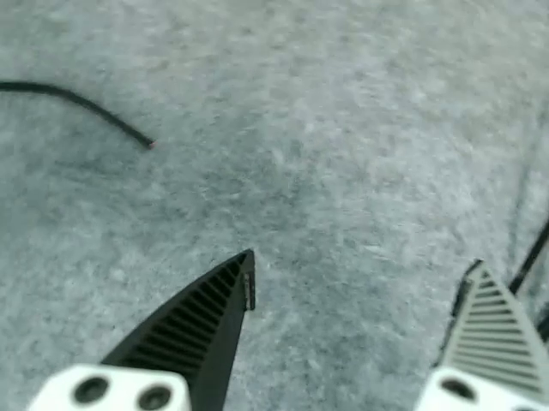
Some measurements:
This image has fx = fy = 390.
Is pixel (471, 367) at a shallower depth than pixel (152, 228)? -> Yes.
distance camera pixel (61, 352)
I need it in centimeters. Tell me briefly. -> That's 16.8 cm.
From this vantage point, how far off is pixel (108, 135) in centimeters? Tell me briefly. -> Its depth is about 18.1 cm.
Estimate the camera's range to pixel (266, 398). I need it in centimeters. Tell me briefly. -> 17.0 cm, roughly.
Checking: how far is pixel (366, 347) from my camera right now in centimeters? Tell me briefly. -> Roughly 17.4 cm.
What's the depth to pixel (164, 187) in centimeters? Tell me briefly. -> The camera is 17.9 cm from pixel (164, 187).
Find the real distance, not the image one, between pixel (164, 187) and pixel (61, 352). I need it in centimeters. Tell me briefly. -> It's about 8.4 cm.
